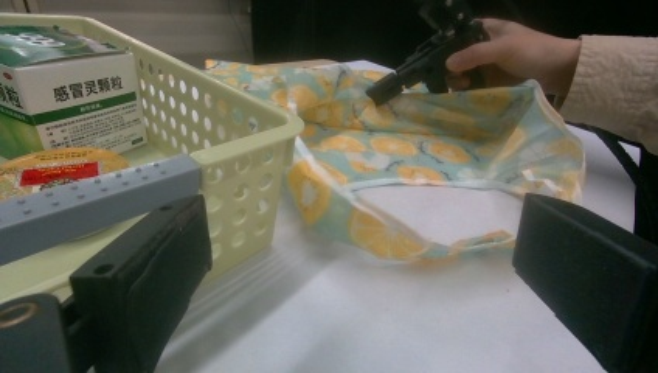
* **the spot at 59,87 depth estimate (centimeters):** 21.1
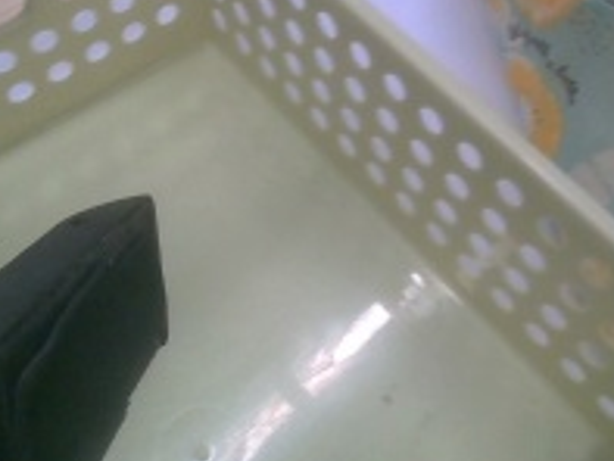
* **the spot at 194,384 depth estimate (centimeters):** 22.5
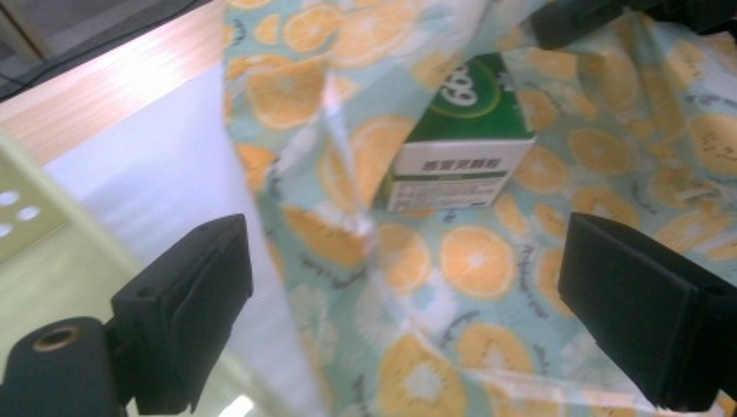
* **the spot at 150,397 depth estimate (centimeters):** 6.3
